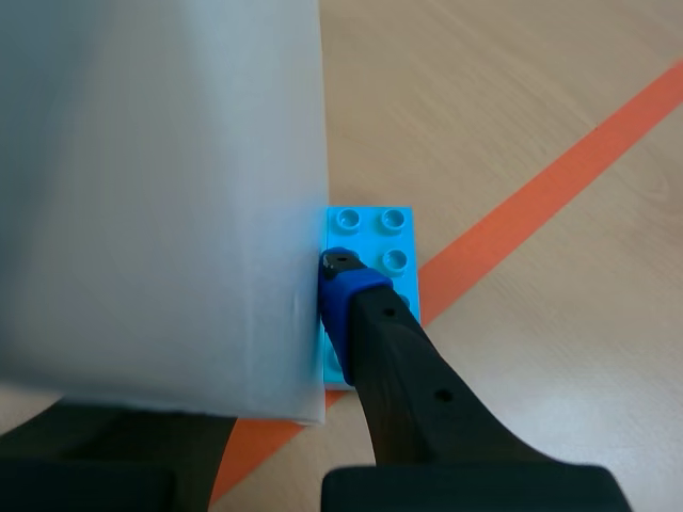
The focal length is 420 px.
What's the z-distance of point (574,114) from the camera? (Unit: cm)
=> 23.8 cm
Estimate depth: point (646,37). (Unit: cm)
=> 27.7 cm
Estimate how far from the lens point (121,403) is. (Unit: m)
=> 0.063 m
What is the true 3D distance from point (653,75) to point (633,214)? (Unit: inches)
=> 4.6 in
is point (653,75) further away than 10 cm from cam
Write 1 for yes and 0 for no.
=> 1
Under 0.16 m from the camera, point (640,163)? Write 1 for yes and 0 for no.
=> 0
